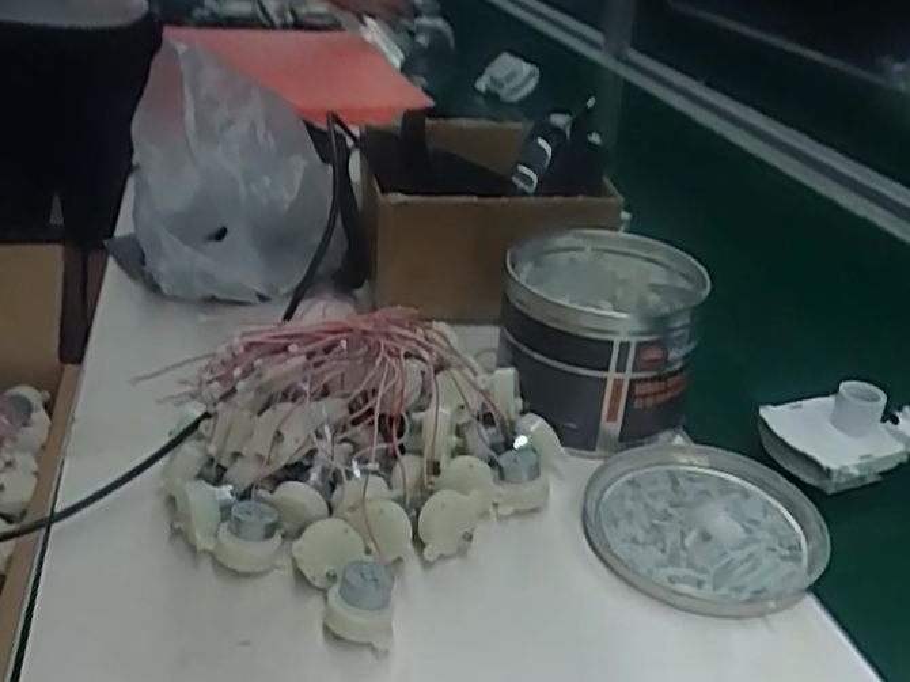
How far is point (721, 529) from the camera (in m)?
0.494
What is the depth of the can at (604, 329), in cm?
59.5
